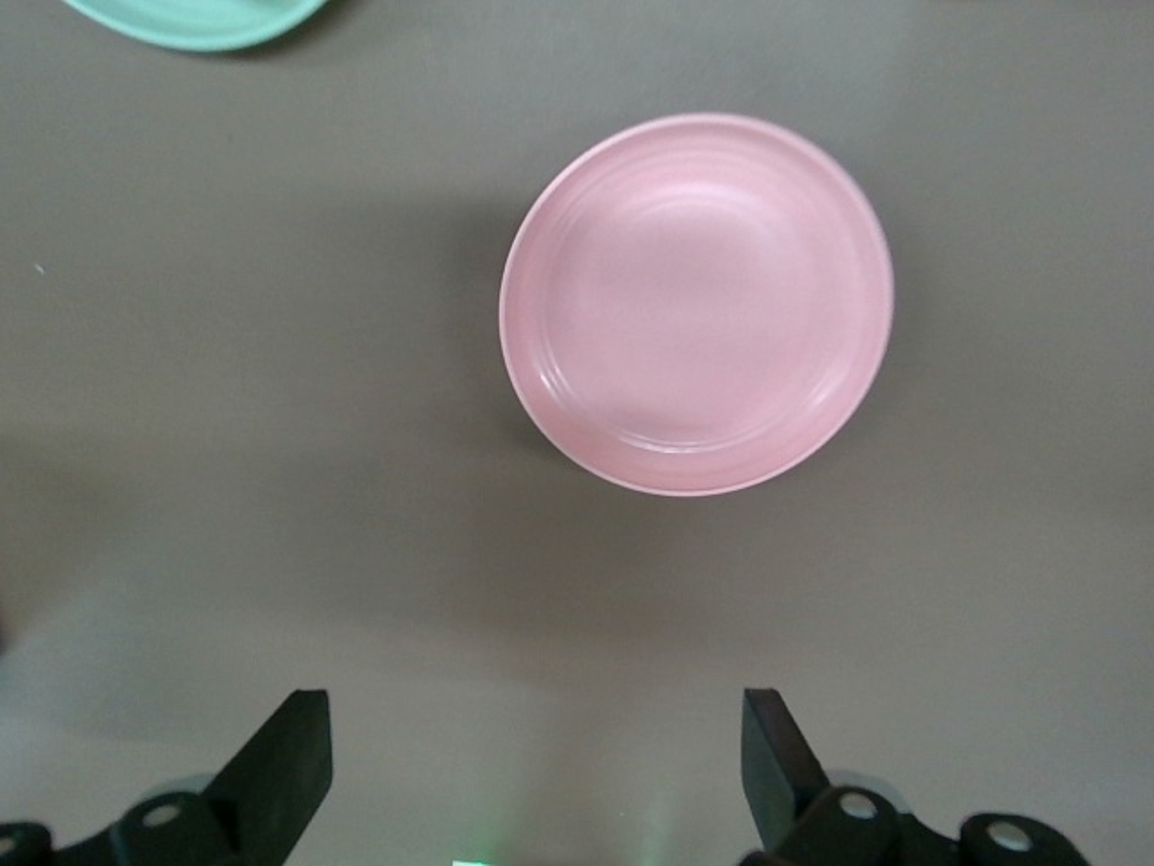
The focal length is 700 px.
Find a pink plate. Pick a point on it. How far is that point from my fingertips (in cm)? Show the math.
Where the fingertips would meet: at (538, 705), depth ≈ 16.4 cm
Pink plate: at (698, 284), depth ≈ 36.9 cm
Ahead = object depth - fingertip depth = 36.9 - 16.4 = 20.5 cm
Right of the fingertips ≈ 7.2 cm
Down from the fingertips ≈ -14.5 cm
Total distance = √(ahead² + right² + down²) = √(20.5² + 7.2² + (-14.5)²) = 26.1 cm
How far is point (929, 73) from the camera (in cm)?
32.4
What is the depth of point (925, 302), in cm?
37.0
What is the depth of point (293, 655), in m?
0.496
